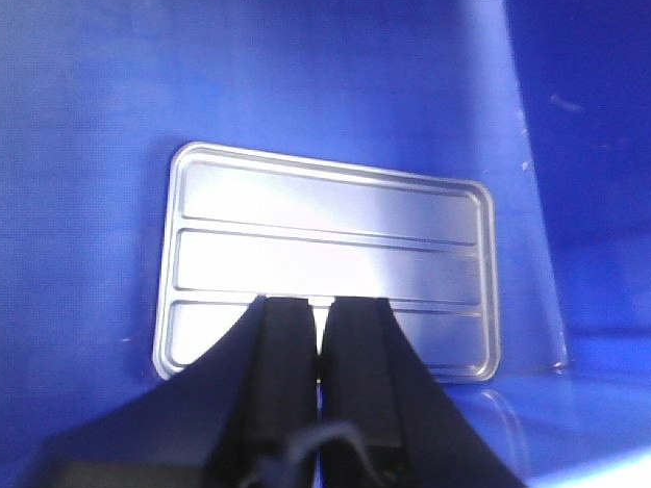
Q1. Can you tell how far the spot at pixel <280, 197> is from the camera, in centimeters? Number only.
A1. 32.7

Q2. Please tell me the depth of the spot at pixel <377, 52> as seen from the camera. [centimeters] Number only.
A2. 39.1

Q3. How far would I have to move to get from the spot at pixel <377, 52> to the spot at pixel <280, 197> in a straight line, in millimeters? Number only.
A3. 149

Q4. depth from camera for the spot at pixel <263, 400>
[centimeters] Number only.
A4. 7.6

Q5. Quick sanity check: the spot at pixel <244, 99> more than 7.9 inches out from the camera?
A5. Yes

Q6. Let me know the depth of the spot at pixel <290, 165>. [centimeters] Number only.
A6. 32.8

